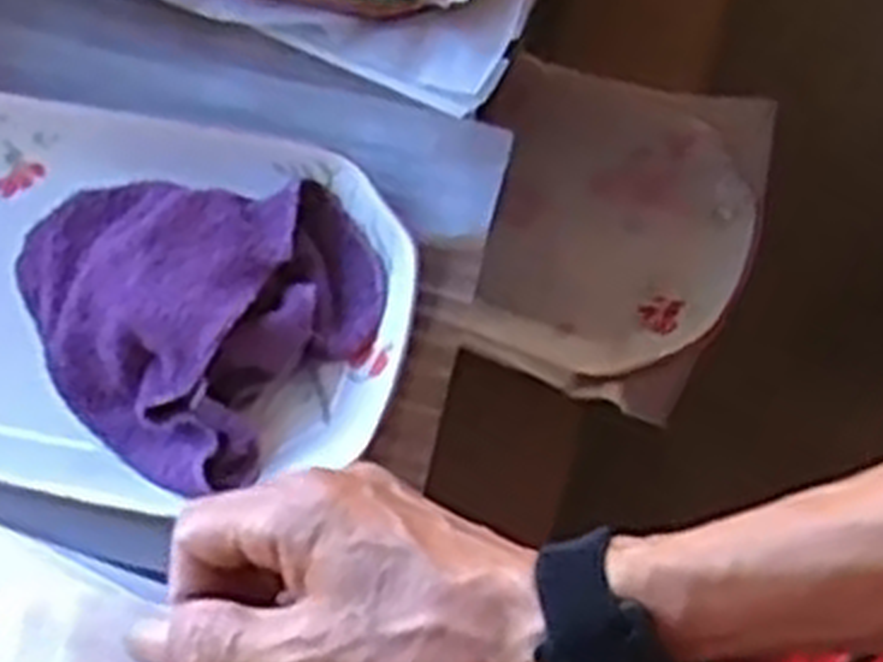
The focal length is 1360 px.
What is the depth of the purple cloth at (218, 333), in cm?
60.3
